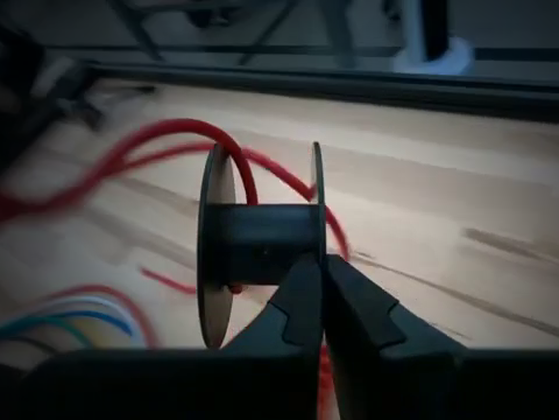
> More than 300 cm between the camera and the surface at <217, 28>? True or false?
false
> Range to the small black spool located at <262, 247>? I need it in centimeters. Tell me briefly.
The depth is 11.2 cm.
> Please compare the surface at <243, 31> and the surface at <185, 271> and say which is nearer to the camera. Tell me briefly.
the surface at <185, 271>
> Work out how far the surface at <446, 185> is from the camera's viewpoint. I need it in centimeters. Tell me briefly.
It's about 25.9 cm away.
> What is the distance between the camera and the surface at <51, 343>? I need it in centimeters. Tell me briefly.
I'd say 31.7 cm.
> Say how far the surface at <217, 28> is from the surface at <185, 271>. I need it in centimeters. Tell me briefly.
I'd say 241.0 cm.
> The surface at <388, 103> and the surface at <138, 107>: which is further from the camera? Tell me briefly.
I'd go with the surface at <138, 107>.
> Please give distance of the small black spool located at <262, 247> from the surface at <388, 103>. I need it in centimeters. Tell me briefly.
25.6 cm
